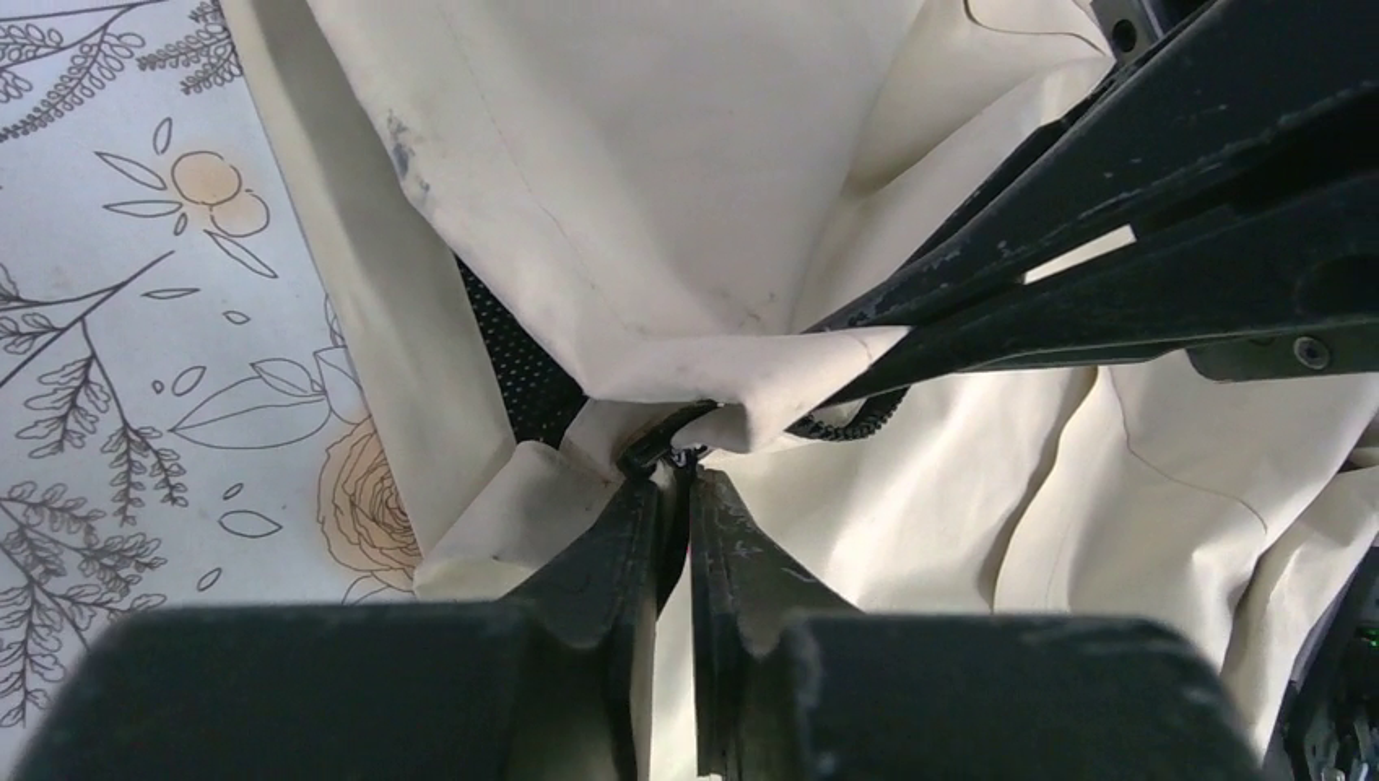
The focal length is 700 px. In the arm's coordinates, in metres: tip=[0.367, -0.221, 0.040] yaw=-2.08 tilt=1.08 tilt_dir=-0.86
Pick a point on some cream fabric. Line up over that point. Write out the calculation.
Cream fabric: at (672, 161)
Where the gripper would land: (629, 483)
Error right in the image ≈ 0.006 m
Error up in the image ≈ 0.080 m
Image right, in the arm's axes = (cos(yaw), sin(yaw)) = (cos(-2.08), sin(-2.08)) = (-0.487, -0.873)
Image up, in the arm's axes = (-sin(yaw), cos(yaw)) = (0.873, -0.487)
Move = error right × image right + error up × image up = 0.006 × (-0.487, -0.873) + 0.080 × (0.873, -0.487) = (0.067, -0.044) m
Goal = tip + move = (0.367, -0.221) + (0.067, -0.044) = (0.434, -0.265) m
Distance to move = √(0.067² + (-0.044)²) = 0.080 m
Lined up before the move (within 0.02 m)? 0.080 ≥ 0.02, so no
